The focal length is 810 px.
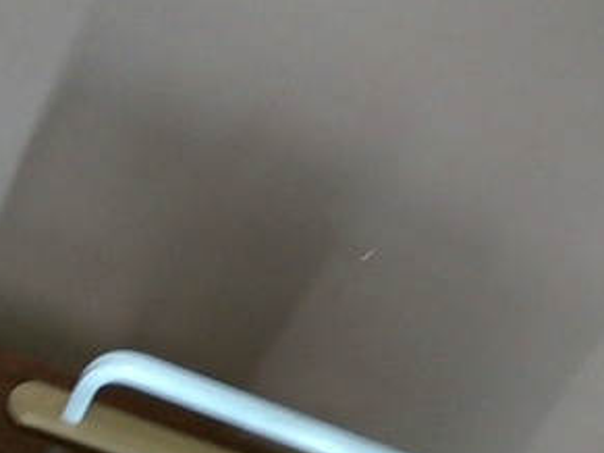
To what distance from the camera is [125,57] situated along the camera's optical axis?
419 mm

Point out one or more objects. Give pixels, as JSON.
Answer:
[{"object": "handle", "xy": [260, 431]}]

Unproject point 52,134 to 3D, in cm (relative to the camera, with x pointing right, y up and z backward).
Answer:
(-13.0, 4.9, -43.2)

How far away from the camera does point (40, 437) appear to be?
0.309 metres

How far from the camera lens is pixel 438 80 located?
430 millimetres

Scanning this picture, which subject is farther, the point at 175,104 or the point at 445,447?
the point at 445,447

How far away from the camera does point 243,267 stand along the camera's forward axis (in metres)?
0.463

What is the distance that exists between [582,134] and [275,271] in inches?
7.56

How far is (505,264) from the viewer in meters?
0.471

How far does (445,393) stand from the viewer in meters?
0.500

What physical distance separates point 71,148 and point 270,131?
0.105 meters

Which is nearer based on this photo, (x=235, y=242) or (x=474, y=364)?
(x=235, y=242)

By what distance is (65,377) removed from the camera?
35.1cm

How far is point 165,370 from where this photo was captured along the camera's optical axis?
1.062 ft

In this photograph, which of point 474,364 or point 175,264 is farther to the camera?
point 474,364

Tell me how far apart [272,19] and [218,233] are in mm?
122

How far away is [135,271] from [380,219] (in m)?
0.141

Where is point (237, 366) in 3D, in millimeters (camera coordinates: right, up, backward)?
(-38, -83, -484)
